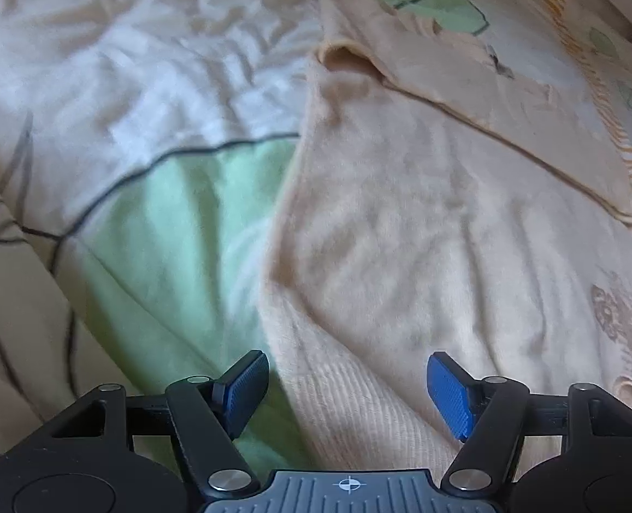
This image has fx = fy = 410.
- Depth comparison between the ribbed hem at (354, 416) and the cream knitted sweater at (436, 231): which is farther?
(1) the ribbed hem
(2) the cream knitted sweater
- 2
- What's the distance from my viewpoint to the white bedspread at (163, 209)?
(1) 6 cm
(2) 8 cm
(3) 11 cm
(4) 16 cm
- 4
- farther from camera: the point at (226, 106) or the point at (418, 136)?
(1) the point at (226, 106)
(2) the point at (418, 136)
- 2
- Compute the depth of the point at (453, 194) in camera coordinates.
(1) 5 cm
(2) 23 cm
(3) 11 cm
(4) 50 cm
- 2
